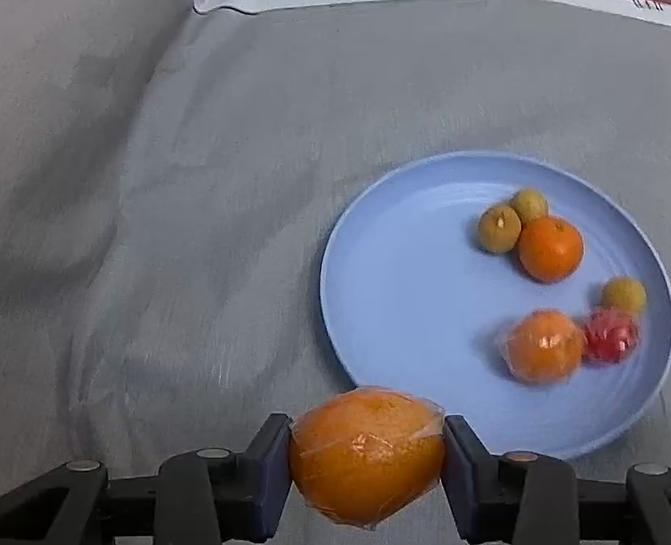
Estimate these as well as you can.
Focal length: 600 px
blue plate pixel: <387, 303>
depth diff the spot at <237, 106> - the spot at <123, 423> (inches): 6
